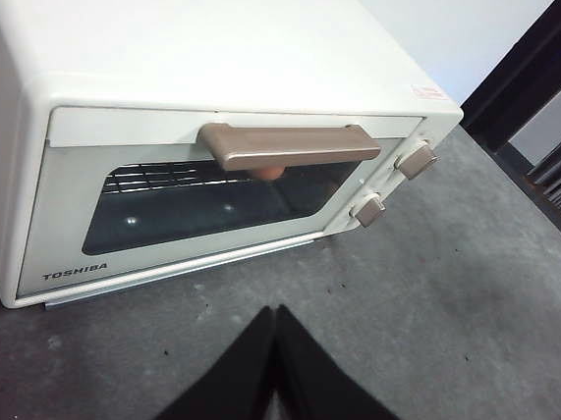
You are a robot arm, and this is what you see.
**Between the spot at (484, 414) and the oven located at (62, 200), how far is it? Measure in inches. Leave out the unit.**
18.1

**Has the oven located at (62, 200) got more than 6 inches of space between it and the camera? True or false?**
true

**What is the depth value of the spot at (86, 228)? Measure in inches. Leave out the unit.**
10.3

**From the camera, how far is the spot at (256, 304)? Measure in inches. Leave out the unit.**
16.5

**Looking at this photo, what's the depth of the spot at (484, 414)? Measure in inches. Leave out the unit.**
18.5

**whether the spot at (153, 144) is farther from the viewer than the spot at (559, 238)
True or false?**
false

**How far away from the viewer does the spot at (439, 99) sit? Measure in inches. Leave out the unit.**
15.5

